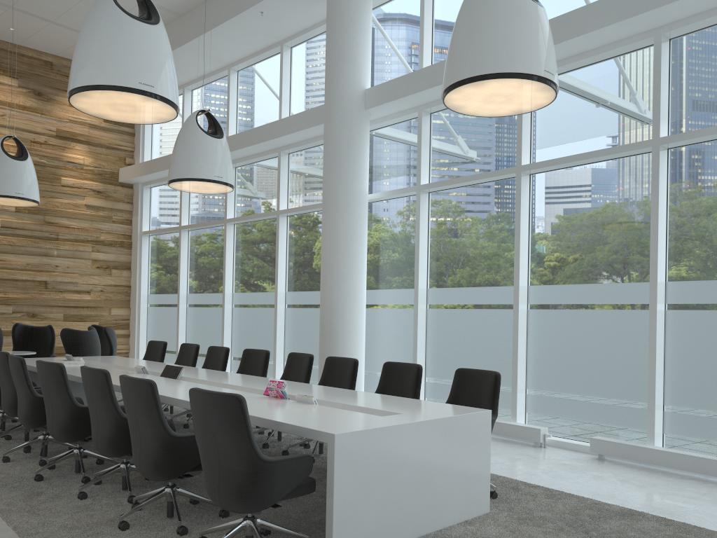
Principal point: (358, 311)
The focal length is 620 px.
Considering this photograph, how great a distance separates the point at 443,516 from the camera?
4059 millimetres

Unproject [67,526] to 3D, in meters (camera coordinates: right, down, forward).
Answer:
(-1.85, 1.36, 3.94)

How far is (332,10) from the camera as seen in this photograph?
870 centimetres

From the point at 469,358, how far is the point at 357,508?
4708 millimetres

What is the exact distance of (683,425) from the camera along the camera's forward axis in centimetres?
599

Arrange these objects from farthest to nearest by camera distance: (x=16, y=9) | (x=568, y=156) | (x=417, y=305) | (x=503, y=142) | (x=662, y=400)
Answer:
(x=16, y=9), (x=417, y=305), (x=503, y=142), (x=568, y=156), (x=662, y=400)

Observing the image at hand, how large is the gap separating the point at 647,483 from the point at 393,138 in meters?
5.79

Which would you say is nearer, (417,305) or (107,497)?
(107,497)

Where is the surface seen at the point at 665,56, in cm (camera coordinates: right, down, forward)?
(303, -252, 612)

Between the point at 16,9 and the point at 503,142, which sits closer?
the point at 503,142

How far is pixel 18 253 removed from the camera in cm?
1251

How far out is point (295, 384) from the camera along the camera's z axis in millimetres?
5775

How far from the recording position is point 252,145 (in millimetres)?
10654

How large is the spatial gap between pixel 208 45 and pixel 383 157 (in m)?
4.31

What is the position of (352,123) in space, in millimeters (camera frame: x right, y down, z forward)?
(-82, -2610, 8605)

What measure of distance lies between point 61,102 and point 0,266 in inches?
145

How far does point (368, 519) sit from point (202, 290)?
9.74 meters

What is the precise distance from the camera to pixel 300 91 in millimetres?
10634

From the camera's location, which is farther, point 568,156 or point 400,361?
point 400,361

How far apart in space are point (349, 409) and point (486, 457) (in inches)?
40.7

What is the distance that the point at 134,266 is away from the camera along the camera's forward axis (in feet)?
45.9

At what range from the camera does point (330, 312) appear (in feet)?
28.2

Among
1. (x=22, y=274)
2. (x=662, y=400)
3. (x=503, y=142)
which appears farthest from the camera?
(x=22, y=274)
